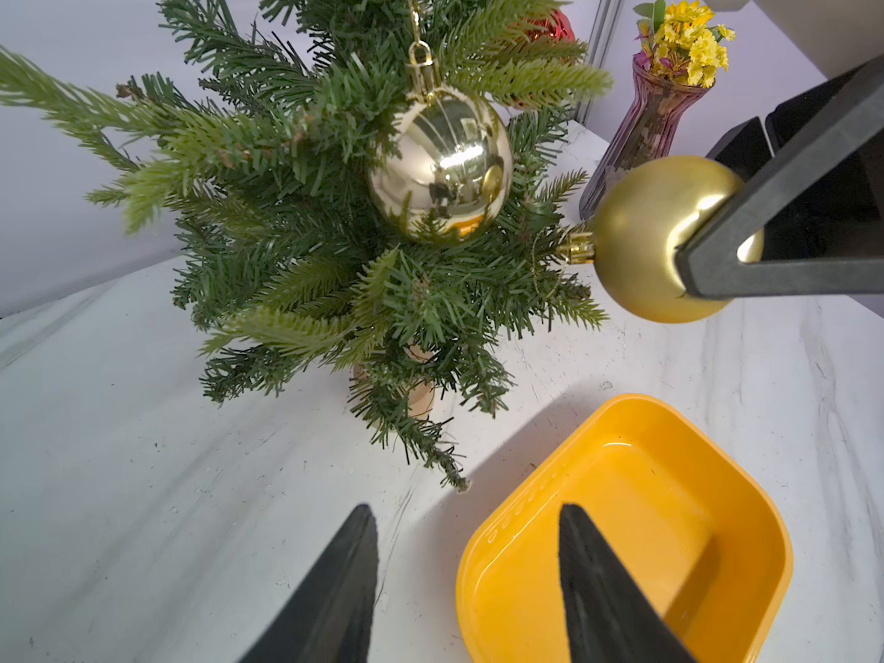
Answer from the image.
need to line the fingers up with the shiny mirrored ornament located at 440,166, which way, left or right?
Answer: Left
need to line the fingers up with the matte gold ornament located at 643,241, which way, left or right?
Answer: Right
need to line the fingers up with the yellow tray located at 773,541, which way, left or right?
Answer: Right
